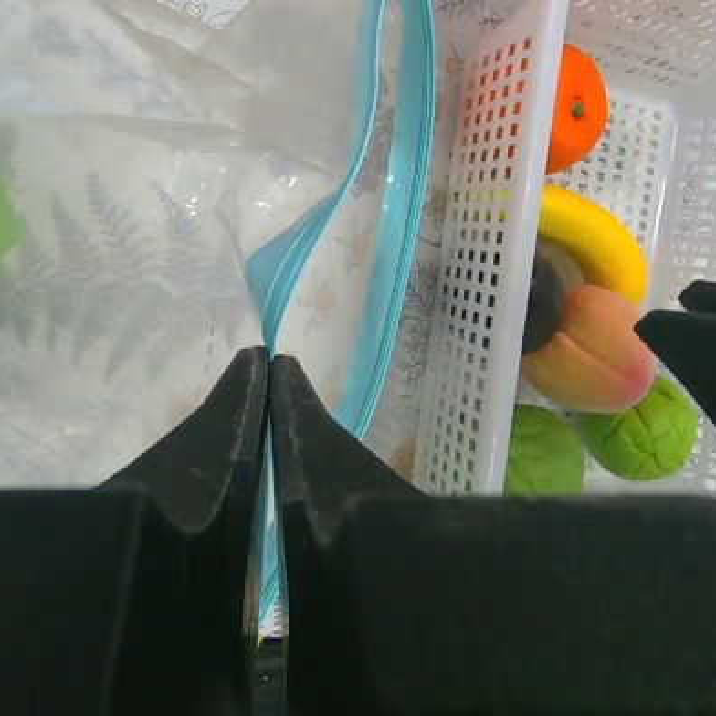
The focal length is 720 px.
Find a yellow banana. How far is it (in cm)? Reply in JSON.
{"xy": [594, 240], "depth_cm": 41.8}
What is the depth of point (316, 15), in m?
0.36
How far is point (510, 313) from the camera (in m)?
0.32
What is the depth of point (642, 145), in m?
0.49
